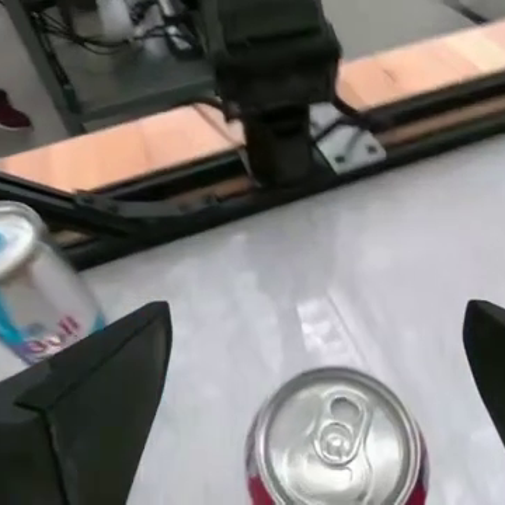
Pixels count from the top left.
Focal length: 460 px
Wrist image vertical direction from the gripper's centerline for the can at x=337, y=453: Down.
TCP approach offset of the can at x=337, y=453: 22 millimeters.
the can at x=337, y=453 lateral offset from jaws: Right by 10 millimeters.
